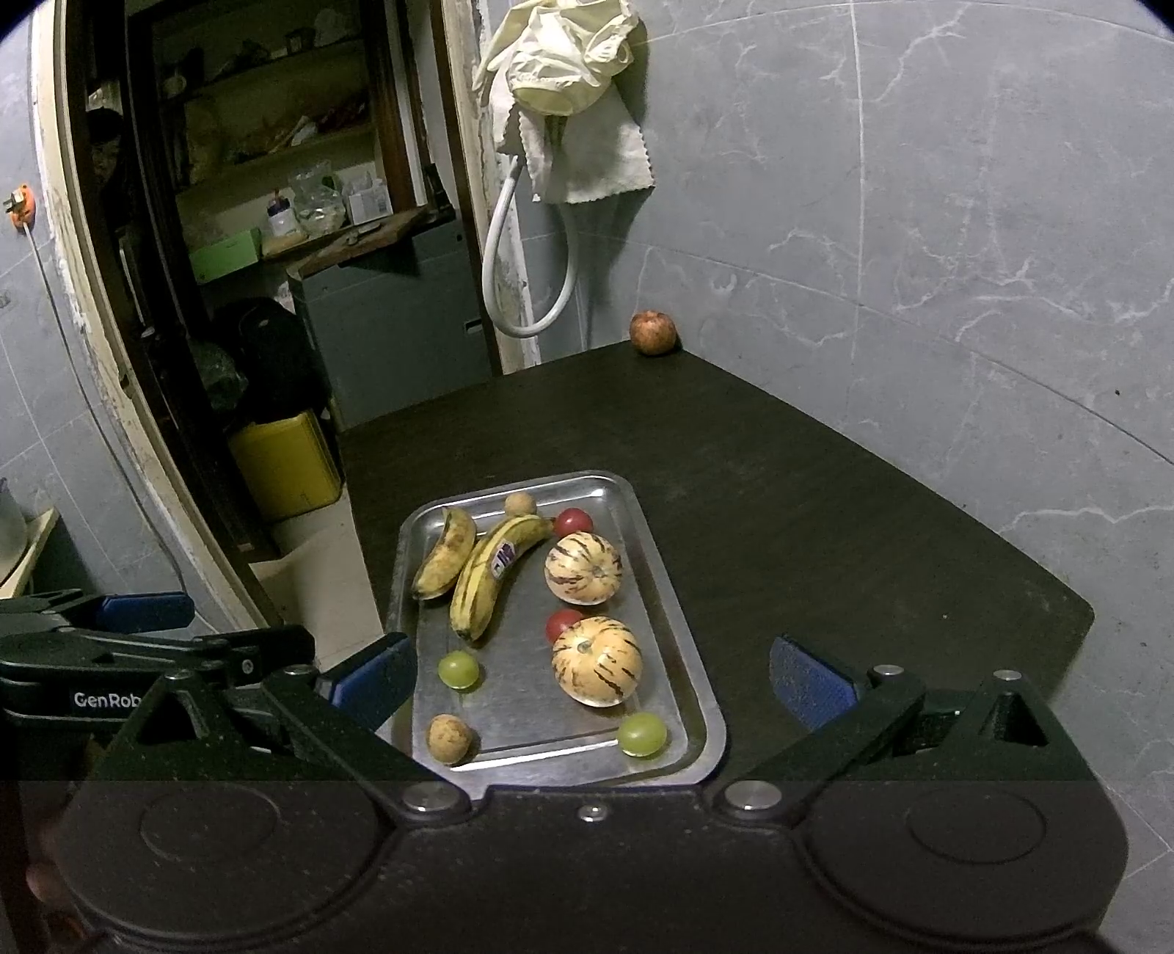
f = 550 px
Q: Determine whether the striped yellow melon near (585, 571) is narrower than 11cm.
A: yes
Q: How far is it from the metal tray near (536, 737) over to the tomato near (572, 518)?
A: around 17.8cm
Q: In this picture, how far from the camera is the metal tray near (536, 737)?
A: around 31.2cm
